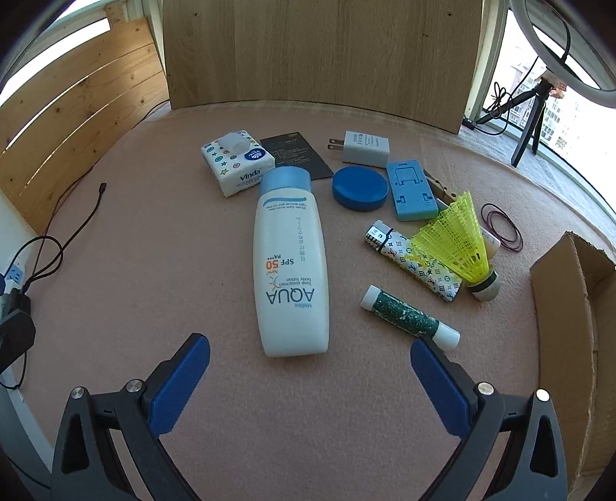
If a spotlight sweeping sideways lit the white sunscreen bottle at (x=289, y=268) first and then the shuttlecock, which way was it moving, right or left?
right
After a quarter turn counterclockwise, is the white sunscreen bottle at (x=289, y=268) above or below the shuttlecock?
below
